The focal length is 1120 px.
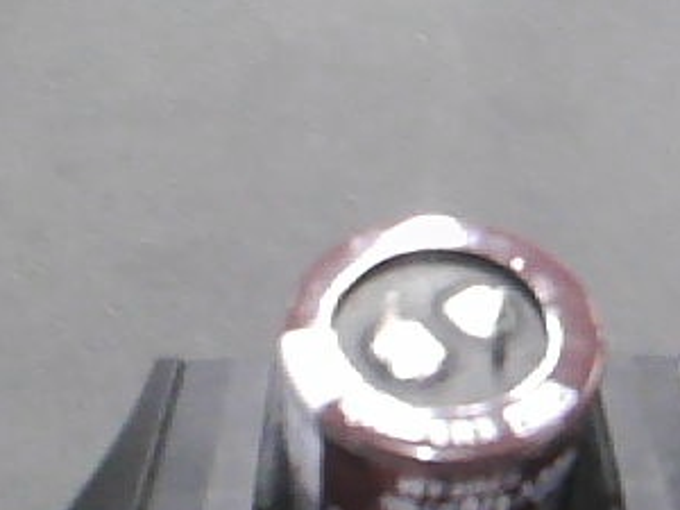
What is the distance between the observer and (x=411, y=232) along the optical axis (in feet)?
0.395

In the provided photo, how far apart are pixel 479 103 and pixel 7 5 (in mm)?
322

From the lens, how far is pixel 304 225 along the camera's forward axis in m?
0.616

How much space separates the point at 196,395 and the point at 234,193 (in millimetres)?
523

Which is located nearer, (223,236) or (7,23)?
(223,236)

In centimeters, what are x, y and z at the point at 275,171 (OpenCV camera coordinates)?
(-3.7, -4.9, 64.6)

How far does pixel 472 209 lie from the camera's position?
2.064ft

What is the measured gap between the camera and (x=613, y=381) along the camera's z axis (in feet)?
0.361

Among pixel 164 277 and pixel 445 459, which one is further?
pixel 164 277

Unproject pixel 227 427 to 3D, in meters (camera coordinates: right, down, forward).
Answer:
(-0.010, 0.016, 0.107)

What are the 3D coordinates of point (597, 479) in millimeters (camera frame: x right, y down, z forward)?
(23, 20, 103)

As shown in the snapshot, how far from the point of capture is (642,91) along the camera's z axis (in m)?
0.713

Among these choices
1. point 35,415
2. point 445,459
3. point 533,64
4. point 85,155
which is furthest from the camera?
point 533,64

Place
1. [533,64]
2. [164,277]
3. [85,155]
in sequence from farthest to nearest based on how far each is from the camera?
[533,64]
[85,155]
[164,277]

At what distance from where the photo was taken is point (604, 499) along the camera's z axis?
101mm

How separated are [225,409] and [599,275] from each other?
1.659 ft

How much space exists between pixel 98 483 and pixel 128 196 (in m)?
0.537

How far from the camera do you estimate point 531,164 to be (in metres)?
0.659

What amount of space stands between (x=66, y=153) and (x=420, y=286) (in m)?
0.564

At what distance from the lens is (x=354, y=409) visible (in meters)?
0.104

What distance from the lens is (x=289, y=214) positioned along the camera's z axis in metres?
0.621

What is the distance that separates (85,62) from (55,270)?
184 mm

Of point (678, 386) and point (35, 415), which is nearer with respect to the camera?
point (678, 386)
